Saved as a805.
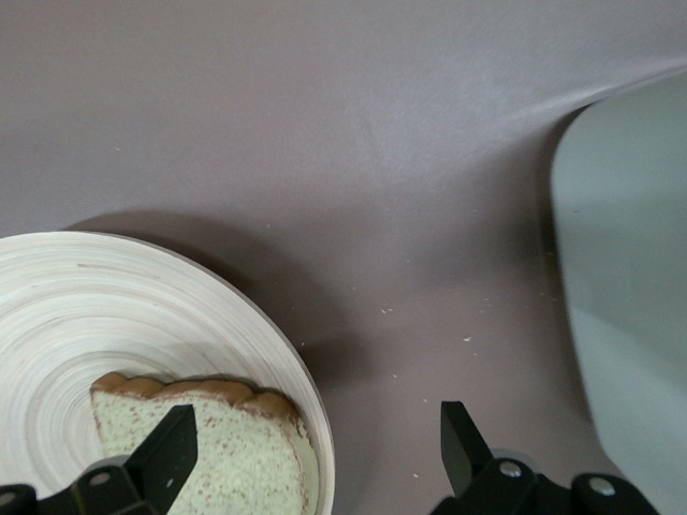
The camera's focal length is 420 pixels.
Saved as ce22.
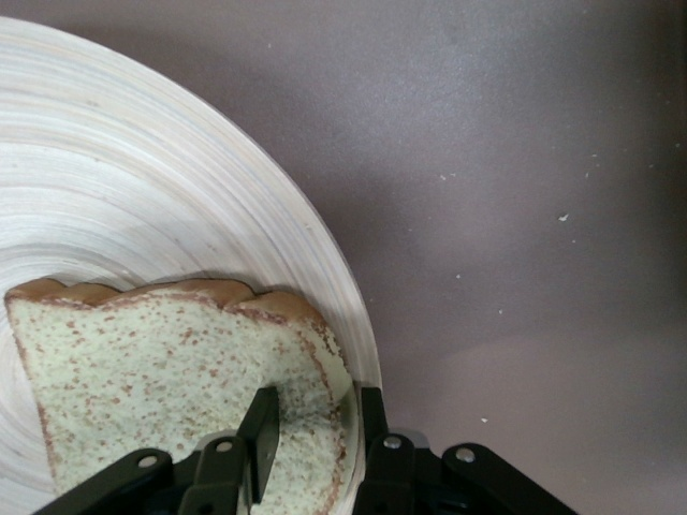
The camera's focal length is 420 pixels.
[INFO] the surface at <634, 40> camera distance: 6.6 in
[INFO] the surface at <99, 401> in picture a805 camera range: 10.3 in
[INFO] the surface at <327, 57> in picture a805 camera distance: 9.6 in
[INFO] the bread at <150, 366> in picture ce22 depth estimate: 6.5 in
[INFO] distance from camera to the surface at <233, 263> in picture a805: 10.6 in
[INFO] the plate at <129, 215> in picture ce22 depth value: 6.6 in
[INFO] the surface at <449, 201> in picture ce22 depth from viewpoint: 7.3 in
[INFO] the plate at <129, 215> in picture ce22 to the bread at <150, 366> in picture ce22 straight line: 2.4 in
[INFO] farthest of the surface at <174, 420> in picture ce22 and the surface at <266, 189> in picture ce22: the surface at <174, 420> in picture ce22
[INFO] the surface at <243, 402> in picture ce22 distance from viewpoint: 6.4 in
